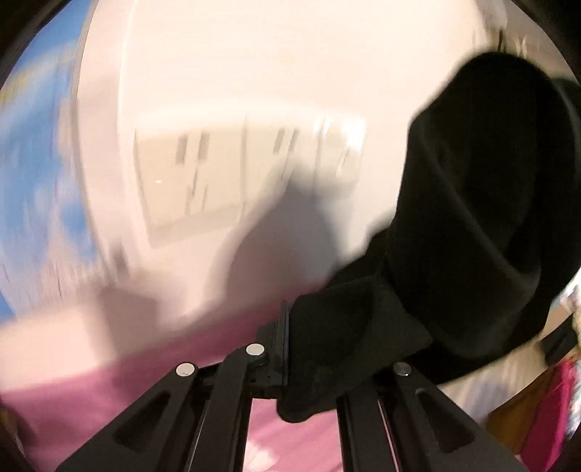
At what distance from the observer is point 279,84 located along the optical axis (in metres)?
0.162

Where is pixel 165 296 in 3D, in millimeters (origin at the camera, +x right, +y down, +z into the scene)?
(-127, 49, 200)

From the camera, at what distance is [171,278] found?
0.645ft

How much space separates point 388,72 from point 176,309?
1.403 feet

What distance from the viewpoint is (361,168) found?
293mm

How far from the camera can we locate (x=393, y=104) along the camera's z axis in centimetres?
26.8

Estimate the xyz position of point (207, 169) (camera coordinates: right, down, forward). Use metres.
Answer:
(-0.067, -0.065, 0.166)

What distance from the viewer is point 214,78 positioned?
0.421 feet

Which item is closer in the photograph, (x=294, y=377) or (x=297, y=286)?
(x=294, y=377)

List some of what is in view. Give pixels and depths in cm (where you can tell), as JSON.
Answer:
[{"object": "large black garment", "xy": [472, 218]}, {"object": "socket panel", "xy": [203, 182], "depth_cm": 17.0}, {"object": "pink bed cover", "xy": [109, 392]}]

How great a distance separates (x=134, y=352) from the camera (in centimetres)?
20.3

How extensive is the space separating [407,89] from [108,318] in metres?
0.538

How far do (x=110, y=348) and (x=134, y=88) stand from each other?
26.5 cm

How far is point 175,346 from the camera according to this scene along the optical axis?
235 millimetres

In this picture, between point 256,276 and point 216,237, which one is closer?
point 216,237

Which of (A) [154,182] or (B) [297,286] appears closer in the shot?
(A) [154,182]

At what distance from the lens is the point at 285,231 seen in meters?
0.263

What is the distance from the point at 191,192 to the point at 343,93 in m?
0.201
